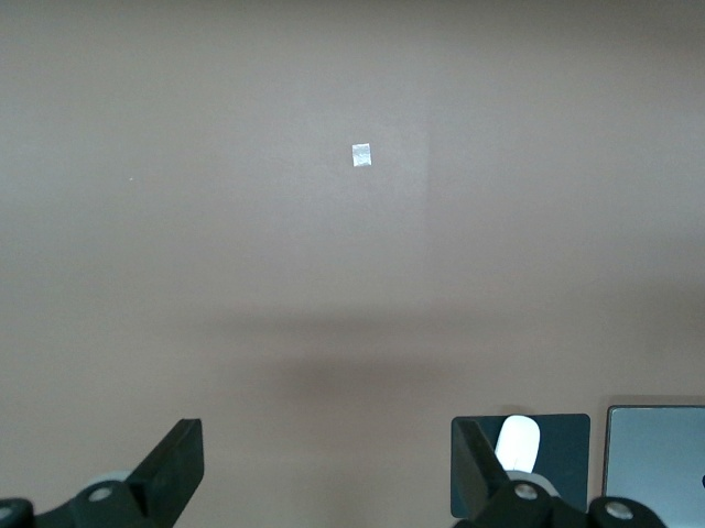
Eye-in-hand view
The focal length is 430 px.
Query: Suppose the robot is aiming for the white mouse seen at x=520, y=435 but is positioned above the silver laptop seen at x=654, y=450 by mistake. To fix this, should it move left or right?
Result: left
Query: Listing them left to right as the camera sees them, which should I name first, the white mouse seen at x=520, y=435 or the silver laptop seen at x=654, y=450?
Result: the white mouse
